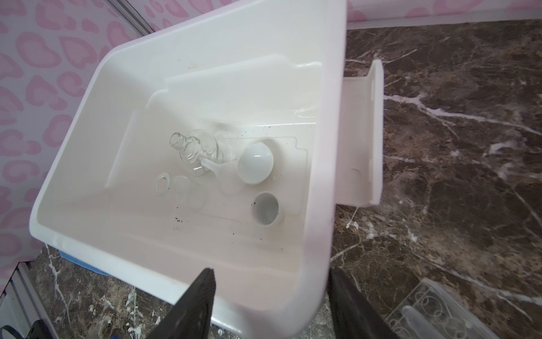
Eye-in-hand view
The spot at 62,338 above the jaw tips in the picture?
No.
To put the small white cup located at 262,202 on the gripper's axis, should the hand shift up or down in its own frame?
Down.
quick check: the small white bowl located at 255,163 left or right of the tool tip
Left.
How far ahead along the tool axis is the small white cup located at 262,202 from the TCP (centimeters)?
17.8 centimeters.
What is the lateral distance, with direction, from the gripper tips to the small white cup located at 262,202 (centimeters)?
Left by 0.7 centimeters.
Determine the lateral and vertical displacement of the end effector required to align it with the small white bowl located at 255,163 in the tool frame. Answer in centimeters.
Left by 2.1 centimeters, down by 4.8 centimeters.
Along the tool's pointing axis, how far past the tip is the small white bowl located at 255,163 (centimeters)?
23.2 centimeters.
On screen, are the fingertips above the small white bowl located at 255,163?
No.
